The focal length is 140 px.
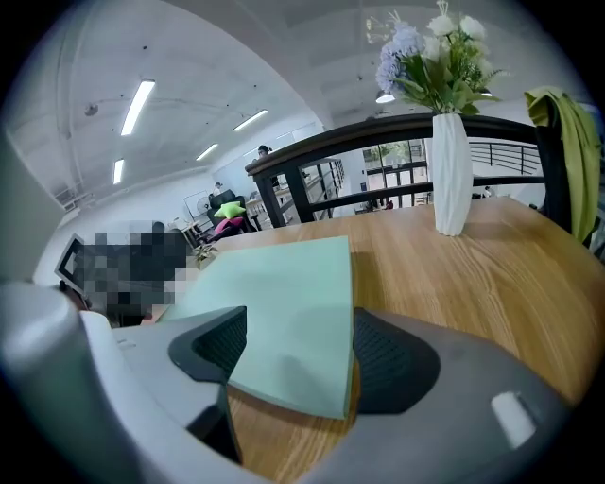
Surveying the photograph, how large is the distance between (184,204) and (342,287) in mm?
6605

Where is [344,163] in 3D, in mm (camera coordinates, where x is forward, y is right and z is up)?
(6186, 2086, 3632)

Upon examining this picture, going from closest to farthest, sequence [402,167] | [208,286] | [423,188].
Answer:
1. [208,286]
2. [423,188]
3. [402,167]

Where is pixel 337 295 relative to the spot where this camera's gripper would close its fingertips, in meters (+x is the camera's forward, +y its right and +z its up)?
(0.018, 0.041, 0.001)

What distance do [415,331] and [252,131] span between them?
601.1 centimetres

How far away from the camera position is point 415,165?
5231 mm

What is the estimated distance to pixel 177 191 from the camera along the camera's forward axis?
4326 mm

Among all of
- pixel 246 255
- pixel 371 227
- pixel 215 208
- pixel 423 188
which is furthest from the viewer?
pixel 215 208

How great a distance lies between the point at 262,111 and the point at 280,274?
4.615 meters

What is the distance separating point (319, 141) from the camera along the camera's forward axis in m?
0.404

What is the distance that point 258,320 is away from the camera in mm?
123

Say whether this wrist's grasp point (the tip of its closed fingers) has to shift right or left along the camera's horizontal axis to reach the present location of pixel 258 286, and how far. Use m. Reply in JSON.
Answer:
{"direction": "left", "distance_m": 0.042}

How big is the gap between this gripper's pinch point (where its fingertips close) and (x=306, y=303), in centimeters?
2.4

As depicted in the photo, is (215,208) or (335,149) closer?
(335,149)

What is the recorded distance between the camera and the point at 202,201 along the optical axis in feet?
17.303

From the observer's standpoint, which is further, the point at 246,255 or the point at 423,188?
the point at 423,188

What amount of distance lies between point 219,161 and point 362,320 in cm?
693.4

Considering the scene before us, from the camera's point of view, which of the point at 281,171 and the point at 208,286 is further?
the point at 281,171

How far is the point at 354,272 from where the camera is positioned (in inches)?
8.55

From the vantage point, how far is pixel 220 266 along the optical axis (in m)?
0.228

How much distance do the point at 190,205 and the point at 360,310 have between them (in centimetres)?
669.2

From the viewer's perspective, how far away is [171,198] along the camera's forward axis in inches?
163.13

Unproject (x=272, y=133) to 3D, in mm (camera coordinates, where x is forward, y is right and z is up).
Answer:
(4222, -971, 3636)

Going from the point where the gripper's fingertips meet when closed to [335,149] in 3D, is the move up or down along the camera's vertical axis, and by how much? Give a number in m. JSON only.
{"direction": "up", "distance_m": 0.343}

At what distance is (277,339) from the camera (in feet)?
0.350

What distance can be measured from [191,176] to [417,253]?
7096 mm

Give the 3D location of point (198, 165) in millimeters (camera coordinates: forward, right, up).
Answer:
(4810, -4292, 3056)
